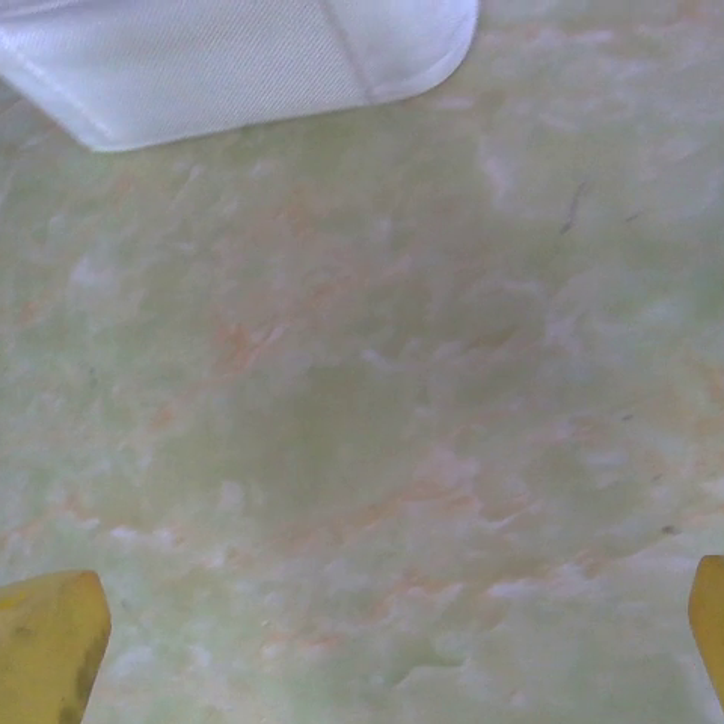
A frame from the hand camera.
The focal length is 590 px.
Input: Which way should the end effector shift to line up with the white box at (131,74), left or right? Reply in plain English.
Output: Measured against the claw, the white box at (131,74) lies left.
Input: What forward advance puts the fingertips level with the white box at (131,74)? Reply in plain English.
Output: The white box at (131,74) lies ahead of the gripper tips, along the gripper axis, by 24.3 cm.
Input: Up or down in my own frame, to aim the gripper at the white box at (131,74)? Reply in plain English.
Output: For pointing at the white box at (131,74), the required vertical shift in the tool frame is up.
